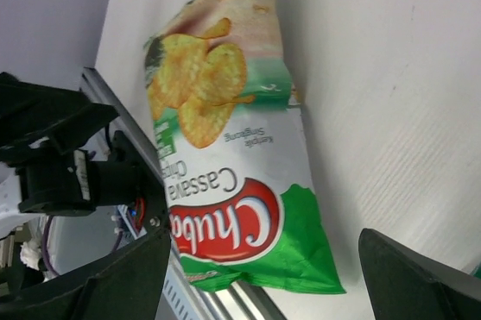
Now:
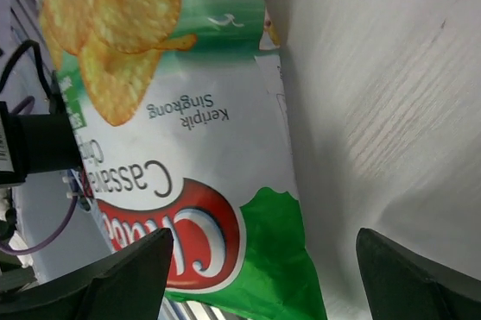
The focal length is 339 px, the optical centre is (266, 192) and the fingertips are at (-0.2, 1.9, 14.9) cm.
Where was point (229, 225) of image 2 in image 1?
[273, 207]
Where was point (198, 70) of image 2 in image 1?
[256, 114]
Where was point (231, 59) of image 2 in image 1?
[275, 108]
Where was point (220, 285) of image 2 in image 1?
[265, 252]
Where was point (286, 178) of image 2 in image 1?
[307, 179]
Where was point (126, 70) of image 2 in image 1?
[213, 114]
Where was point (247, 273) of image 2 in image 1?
[284, 240]
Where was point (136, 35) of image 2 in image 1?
[219, 95]
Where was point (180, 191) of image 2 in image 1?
[242, 186]
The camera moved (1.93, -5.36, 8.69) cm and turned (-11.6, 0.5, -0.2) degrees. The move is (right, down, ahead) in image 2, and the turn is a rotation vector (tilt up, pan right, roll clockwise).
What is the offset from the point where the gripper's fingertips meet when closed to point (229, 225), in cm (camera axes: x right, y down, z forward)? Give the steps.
Match in image 1: (273, 207)
Lens distortion: small
Without the rotation = (273, 207) rotated by (11.6, -0.5, 0.2) degrees = (270, 138)
Parallax in y = 138 − 225 = -87 px
Pixels from centre = 138 − 192 = -54 px
Depth = (focal length × move down − pixels from centre × move ahead) ÷ parallax = (339 × (-5.36) − (-54) × 8.69) ÷ (-87) = (-1817.04 − (-469.26)) ÷ (-87) = -1347.78 ÷ (-87) = 15.5 cm
Right of the camera = (x − centre x) × depth ÷ focal length = (229 − 266) × 15.5 ÷ 339 = -1.7 cm
Down from the camera = (y − centre y) × depth ÷ focal length = (225 − 192) × 15.5 ÷ 339 = 1.5 cm
Offset = (right, down, depth) − fingertips = (-1.7, 1.5, 15.5) − (-0.2, 1.9, 14.9) = (-1.5, -0.4, 0.6) cm
Would the fingertips close on that exact spot? maybe
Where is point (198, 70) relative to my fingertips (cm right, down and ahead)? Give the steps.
Match in image 1: (256, 114)
Lens distortion: small
Without the rotation = (256, 114) rotated by (11.6, -0.5, 0.2) degrees = (253, 37)
Parallax in x = 253 − 198 = 55 px
Pixels from centre = 253 − 266 = -13 px
Depth = (focal length × move right − pixels from centre × move ahead) ÷ parallax = (339 × 1.93 − (-13) × 8.69) ÷ 55 = (654.27 − (-112.97)) ÷ 55 = 767.24 ÷ 55 = 13.9 cm
Right of the camera = (x − centre x) × depth ÷ focal length = (198 − 266) × 13.9 ÷ 339 = -2.8 cm
Down from the camera = (y − centre y) × depth ÷ focal length = (70 − 192) × 13.9 ÷ 339 = -5.0 cm
Offset = (right, down, depth) − fingertips = (-2.8, -5.0, 13.9) − (-0.2, 1.9, 14.9) = (-2.6, -6.9, -1.0) cm
Would the fingertips close on that exact spot? no
